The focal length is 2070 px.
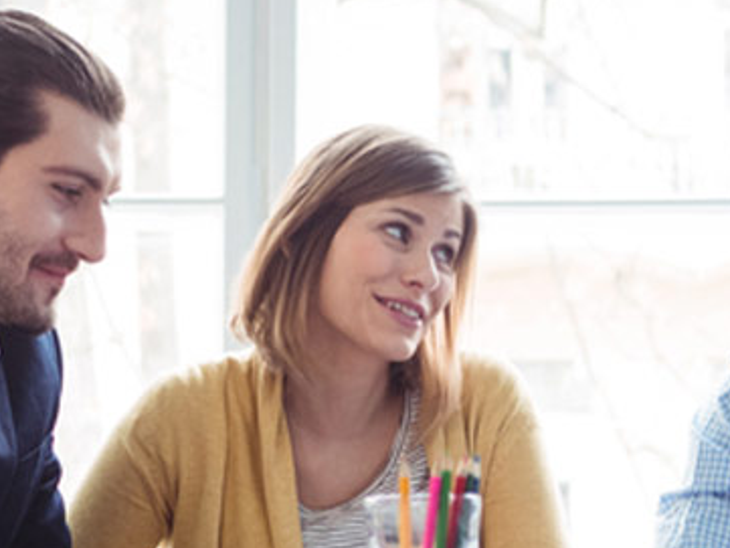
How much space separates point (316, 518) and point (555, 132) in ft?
3.06

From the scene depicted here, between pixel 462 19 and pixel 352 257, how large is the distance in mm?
823

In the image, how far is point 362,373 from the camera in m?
2.52

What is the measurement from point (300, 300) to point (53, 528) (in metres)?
0.39

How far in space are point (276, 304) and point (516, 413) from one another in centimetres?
31

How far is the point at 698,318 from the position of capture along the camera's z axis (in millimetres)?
3119

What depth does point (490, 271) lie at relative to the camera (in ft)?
10.3

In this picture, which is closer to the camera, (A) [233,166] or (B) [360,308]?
(B) [360,308]

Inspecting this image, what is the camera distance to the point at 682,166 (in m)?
3.13

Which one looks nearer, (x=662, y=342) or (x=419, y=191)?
(x=419, y=191)

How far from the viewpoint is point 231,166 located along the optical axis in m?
3.11

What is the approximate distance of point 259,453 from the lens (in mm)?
2452

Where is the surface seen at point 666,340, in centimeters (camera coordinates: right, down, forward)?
(46, 10, 312)

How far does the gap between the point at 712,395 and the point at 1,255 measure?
0.87 m

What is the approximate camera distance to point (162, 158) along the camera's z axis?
3.20 metres

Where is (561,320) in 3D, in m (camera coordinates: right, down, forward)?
(0.30, 0.07, 3.14)

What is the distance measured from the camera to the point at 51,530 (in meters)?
2.32

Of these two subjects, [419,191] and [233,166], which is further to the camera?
[233,166]

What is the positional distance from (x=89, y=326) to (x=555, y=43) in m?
0.82

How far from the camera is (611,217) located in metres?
3.11

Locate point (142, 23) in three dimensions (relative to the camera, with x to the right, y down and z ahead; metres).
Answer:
(-0.33, -0.38, 3.21)
